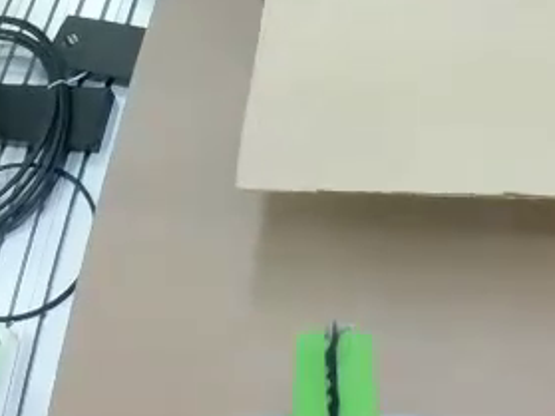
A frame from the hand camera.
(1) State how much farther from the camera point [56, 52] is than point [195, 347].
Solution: 25.0 cm.
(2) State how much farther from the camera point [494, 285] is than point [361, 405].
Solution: 25.4 cm.
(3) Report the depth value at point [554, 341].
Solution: 35.9 cm.
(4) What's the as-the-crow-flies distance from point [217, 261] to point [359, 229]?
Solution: 8.2 cm.
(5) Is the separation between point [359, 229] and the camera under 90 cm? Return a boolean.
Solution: True
